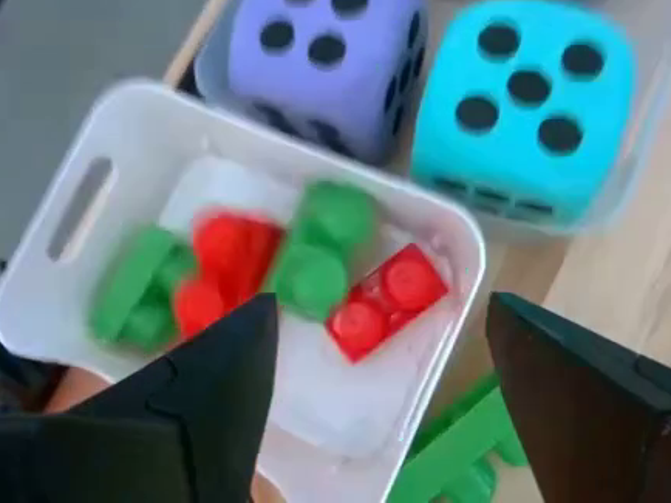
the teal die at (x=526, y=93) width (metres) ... 0.079
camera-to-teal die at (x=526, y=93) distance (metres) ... 0.197
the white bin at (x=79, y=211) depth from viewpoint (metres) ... 0.258
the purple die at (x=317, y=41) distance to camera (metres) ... 0.219
